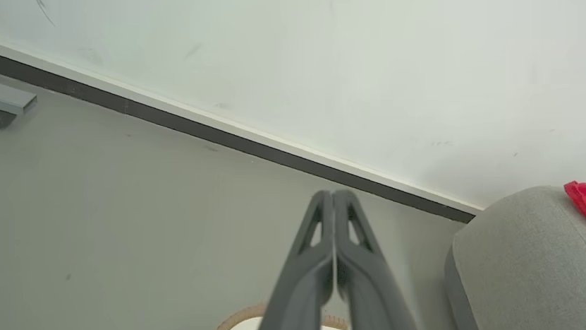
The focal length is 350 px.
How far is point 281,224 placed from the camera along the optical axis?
702 millimetres

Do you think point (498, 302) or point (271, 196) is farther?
point (271, 196)

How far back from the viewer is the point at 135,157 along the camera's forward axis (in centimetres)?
68.8

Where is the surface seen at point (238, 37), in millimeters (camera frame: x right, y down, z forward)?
(-99, -236, 650)

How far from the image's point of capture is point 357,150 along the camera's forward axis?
0.808 m

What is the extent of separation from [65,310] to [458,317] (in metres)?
0.641

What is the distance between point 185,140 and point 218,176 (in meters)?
0.115

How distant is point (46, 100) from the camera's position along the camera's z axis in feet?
2.324

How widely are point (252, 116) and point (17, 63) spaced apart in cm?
45.2

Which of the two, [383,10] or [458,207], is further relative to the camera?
[458,207]

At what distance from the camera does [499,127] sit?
74.4 centimetres

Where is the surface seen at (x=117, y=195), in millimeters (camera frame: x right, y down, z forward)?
(-298, 52, 612)

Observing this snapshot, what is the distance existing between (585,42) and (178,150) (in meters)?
0.846

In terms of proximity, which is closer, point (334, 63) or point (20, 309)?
point (20, 309)

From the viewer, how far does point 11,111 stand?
581mm

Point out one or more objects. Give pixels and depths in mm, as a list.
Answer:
- seat (564,313): 428 mm

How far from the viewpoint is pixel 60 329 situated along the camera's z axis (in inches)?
17.33

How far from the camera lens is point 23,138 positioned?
62.7 cm
